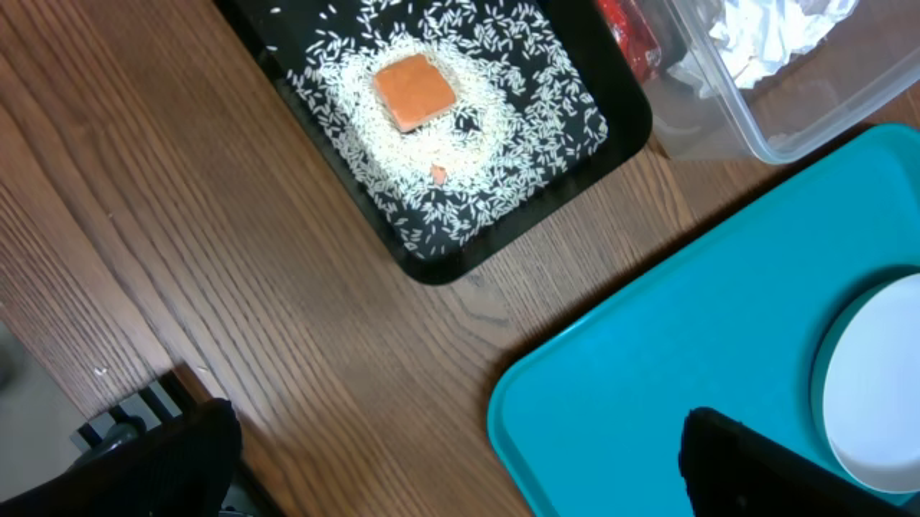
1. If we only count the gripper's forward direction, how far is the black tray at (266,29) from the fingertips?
9.7 in
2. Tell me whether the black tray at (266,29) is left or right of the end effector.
left
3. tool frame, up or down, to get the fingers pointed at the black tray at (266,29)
up
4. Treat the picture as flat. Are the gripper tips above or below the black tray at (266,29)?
below
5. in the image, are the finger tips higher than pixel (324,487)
yes
